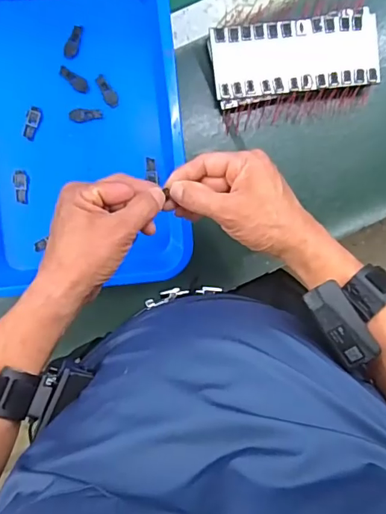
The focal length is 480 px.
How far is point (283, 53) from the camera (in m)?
0.560
